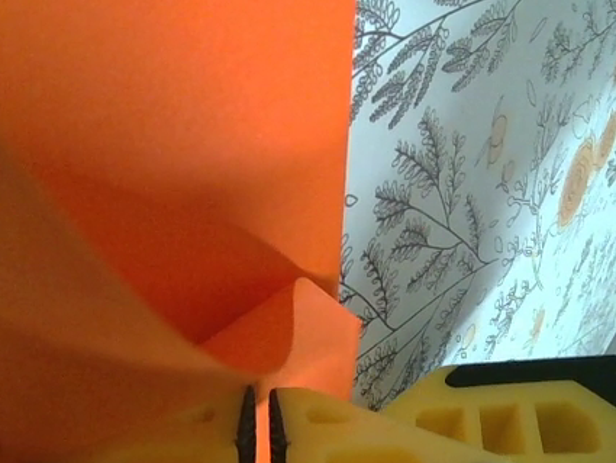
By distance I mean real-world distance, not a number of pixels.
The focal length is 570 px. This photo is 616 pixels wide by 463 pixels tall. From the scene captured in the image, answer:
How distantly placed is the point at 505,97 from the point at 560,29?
1.53 inches

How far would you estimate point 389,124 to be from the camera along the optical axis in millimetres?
108

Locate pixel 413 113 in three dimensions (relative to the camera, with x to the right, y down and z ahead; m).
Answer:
(0.021, -0.024, 0.115)

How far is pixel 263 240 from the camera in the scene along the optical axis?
0.283ft

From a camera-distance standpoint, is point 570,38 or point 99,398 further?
point 570,38

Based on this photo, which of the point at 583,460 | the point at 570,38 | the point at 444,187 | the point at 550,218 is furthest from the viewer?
the point at 550,218

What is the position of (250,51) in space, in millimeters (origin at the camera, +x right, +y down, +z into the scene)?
(-7, -23, 71)

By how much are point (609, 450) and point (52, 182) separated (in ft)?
0.359

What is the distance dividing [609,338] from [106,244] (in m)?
0.544

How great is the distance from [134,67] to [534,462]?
102 mm

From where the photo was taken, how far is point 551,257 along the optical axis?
0.248m

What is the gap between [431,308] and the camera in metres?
0.155

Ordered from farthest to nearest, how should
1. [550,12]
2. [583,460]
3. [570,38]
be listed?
[570,38] > [550,12] > [583,460]

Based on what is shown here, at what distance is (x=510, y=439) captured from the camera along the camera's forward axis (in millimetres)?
122

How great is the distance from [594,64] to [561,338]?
172mm

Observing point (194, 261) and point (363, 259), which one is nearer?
point (194, 261)

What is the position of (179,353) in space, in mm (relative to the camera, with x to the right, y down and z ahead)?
(-18, 17, 78)

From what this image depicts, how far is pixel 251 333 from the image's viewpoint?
0.293 feet

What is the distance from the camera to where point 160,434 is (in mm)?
72

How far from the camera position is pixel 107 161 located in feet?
0.197

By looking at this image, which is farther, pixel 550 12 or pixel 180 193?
pixel 550 12

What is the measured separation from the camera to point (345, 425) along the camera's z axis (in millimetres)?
76

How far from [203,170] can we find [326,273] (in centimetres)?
3.9
